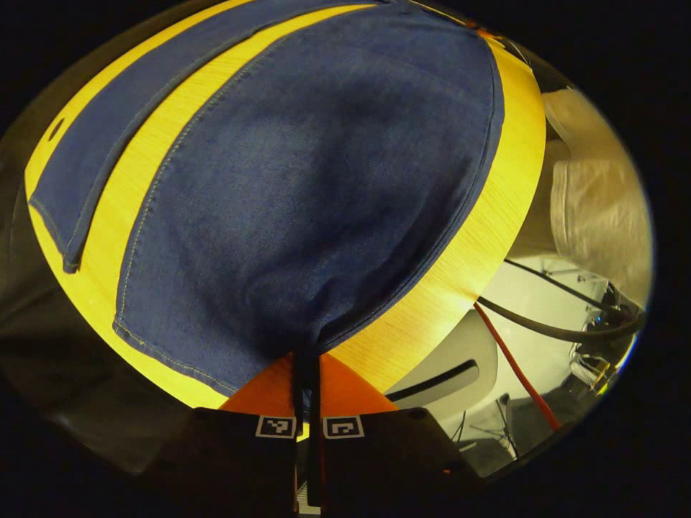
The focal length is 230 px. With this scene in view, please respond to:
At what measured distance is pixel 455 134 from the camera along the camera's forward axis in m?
0.11

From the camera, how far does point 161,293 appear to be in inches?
4.24

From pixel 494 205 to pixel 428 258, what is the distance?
2.70 inches

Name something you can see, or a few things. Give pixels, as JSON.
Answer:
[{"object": "red cable", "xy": [518, 374]}]

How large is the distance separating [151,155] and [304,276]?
140 mm

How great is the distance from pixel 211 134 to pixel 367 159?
3.61 inches

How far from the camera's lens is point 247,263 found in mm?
112

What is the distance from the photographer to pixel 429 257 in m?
0.12

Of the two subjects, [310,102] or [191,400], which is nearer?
[310,102]

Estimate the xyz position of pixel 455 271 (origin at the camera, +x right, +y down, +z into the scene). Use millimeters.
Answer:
(68, 8, 130)

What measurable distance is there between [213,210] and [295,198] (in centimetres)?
4.5

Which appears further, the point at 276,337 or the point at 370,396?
the point at 276,337

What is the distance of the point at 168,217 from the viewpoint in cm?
10.4

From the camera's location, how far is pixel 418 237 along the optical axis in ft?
0.39

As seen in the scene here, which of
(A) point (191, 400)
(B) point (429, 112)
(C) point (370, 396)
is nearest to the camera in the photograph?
(C) point (370, 396)

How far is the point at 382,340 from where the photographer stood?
0.434ft

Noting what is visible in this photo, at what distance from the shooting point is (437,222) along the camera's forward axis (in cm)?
11.6

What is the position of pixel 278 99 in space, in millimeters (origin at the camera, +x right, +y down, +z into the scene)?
(-33, -105, 99)
